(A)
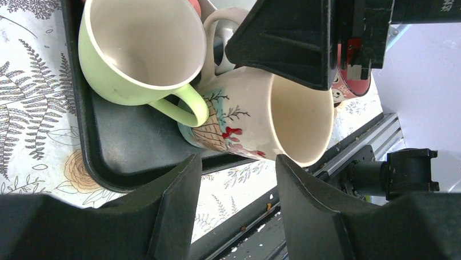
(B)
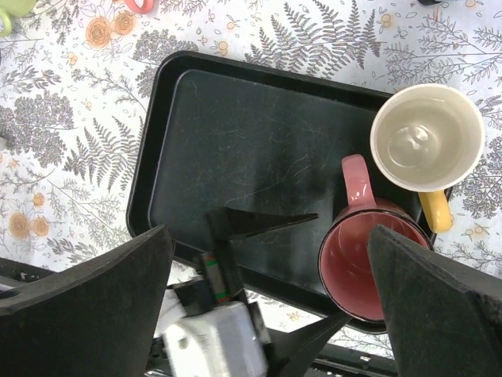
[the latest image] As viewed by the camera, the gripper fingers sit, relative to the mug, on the left.
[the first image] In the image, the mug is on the left.
